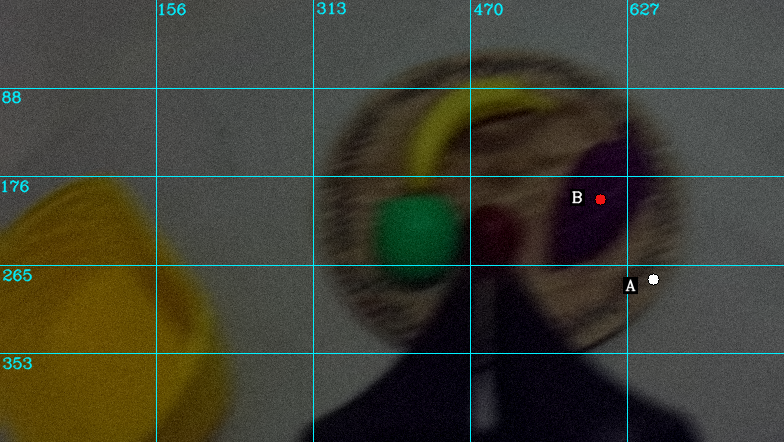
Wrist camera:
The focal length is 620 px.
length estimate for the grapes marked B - 13 cm.
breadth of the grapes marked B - 6 cm.
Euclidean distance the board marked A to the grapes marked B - 8 cm.
